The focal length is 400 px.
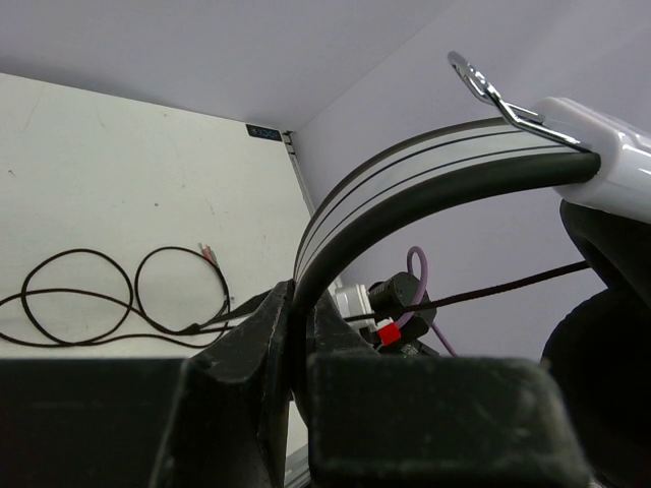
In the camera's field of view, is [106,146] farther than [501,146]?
Yes

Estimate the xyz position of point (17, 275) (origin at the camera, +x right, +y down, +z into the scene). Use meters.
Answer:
(-0.390, 0.035, 0.514)

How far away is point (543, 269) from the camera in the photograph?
0.726 metres

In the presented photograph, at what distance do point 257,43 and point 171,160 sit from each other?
266mm

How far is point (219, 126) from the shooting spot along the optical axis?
871 mm

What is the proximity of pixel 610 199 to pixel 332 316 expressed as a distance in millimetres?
70

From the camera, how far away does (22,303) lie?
1.660 feet

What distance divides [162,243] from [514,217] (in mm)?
641

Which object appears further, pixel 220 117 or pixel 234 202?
pixel 220 117

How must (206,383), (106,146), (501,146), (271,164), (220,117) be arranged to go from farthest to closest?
(271,164), (220,117), (106,146), (501,146), (206,383)

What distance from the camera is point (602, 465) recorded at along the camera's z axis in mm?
154

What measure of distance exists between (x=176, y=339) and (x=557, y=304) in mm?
668

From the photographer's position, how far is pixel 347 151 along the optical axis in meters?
0.974

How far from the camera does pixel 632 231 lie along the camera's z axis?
10.9cm

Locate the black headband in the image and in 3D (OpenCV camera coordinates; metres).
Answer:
(407, 183), at (0.021, -0.015, 0.095)

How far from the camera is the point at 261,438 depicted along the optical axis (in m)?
0.068

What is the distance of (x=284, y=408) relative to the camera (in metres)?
0.107

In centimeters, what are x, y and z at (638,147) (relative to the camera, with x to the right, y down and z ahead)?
(6.7, -2.1, 8.3)
